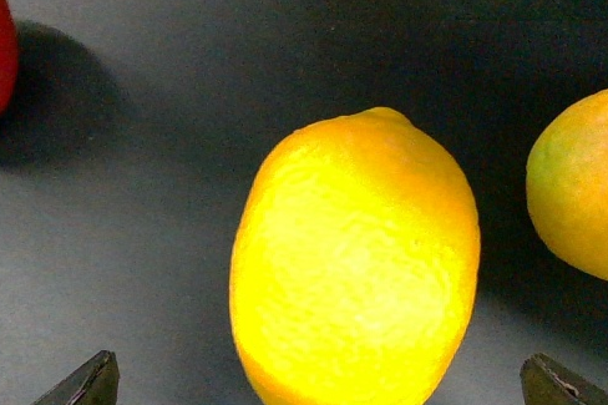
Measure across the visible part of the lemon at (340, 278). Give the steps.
Real size ≈ 5.7 cm
Edges: (235, 243), (469, 321)
Size in pixels = √((469 − 235)² + (321 − 243)²) = 247 px
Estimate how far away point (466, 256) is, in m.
0.11
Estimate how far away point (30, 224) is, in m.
0.18
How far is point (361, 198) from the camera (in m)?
0.10
